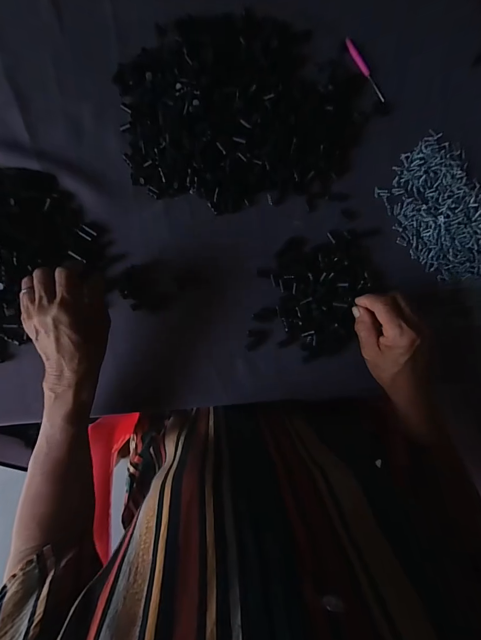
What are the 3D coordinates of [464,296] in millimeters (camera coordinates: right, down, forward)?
(310, -33, 449)

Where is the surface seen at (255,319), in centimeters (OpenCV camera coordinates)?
(2.0, 0.0, 41.3)

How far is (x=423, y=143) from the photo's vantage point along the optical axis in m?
0.463

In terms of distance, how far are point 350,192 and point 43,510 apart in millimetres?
509

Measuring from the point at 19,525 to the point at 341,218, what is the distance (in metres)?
0.498

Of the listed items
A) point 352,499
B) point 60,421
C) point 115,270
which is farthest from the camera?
point 115,270

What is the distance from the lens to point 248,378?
1.324ft

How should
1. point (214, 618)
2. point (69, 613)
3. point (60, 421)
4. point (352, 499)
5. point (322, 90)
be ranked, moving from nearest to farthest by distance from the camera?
1. point (214, 618)
2. point (69, 613)
3. point (352, 499)
4. point (60, 421)
5. point (322, 90)

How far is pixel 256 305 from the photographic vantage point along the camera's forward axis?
413mm

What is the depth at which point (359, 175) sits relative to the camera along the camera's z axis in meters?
0.448

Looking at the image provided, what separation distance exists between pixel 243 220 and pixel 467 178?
328mm

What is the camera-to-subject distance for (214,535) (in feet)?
0.699

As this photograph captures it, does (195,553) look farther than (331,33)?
No

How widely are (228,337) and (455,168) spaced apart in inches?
15.80

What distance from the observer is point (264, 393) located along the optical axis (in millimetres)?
404

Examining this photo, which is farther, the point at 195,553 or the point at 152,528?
the point at 152,528

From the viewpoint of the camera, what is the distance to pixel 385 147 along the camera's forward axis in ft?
1.490

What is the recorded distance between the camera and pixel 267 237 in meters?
0.420

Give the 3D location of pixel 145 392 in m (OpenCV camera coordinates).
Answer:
(-0.112, 0.085, 0.381)

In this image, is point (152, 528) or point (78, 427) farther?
point (78, 427)

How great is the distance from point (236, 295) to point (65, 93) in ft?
1.115

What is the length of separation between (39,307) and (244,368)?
0.751 ft

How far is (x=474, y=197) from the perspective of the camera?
45.7cm
